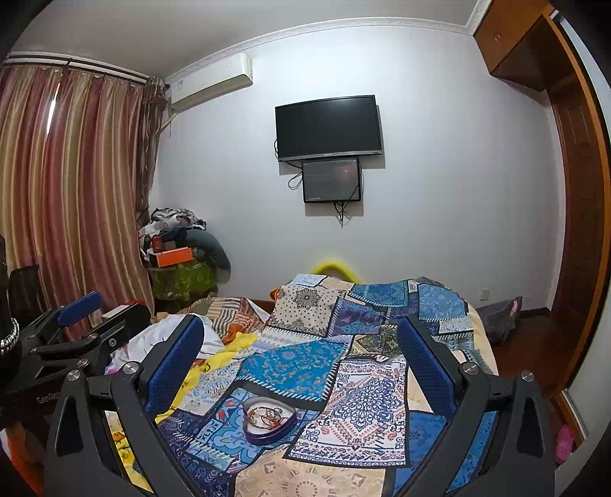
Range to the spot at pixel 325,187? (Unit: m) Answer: 1.535 m
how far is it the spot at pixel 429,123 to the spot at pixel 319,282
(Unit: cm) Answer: 134.9 cm
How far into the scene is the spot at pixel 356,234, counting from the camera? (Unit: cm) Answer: 162.0 cm
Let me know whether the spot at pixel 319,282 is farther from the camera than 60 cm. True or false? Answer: true
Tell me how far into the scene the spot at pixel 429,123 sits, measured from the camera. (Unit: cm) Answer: 127.8 cm
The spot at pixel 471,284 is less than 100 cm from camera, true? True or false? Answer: false
